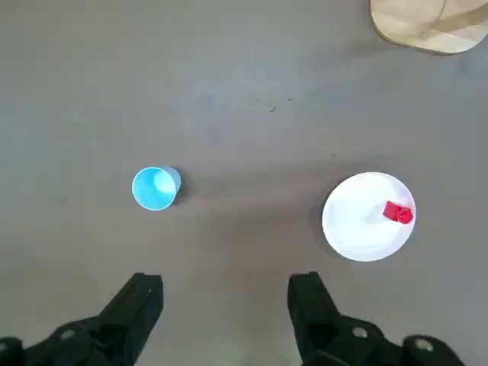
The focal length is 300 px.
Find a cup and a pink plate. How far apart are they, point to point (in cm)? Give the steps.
Cup: at (156, 187), depth ≈ 56.5 cm
Pink plate: at (359, 220), depth ≈ 58.4 cm
Offset across the image ≈ 40.2 cm
Depth offset = 58.4 - 56.5 = 1.9 cm
Straight-line distance = sqrt(offset across the image^2 + depth offset^2) = sqrt(40.2^2 + 1.9^2) = 40.2 cm
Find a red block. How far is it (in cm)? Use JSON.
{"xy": [397, 213], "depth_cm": 56.9}
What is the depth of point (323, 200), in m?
0.588
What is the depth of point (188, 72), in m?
0.543
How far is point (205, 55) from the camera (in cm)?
53.6
